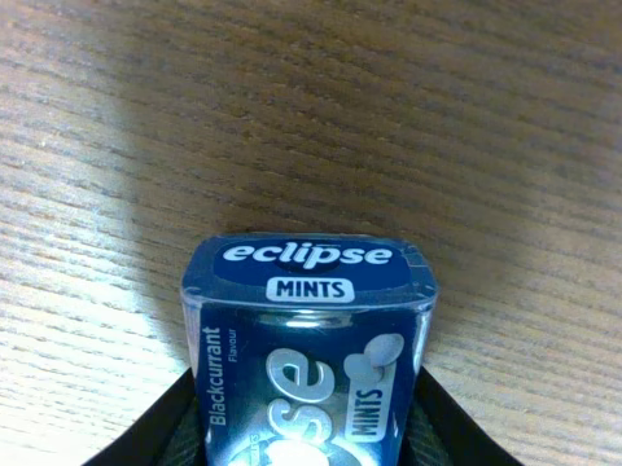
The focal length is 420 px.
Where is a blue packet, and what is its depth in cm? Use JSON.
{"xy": [307, 304], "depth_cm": 6.4}
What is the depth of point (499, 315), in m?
0.09
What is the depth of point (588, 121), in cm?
7.2
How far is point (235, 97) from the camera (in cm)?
7.1
